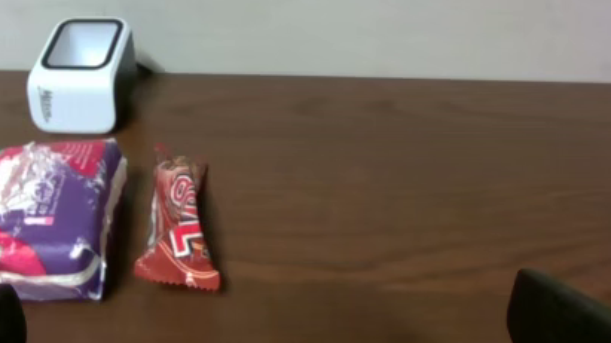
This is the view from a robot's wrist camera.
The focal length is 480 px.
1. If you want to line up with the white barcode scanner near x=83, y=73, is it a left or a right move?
Left
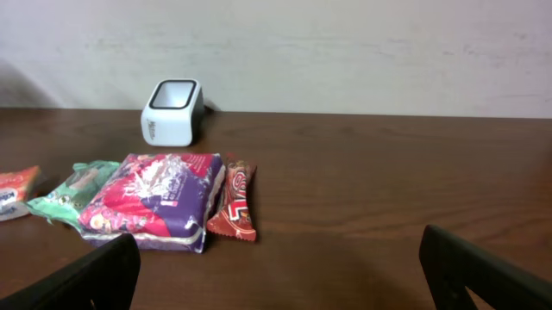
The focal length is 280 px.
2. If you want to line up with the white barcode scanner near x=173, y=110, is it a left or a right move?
Left
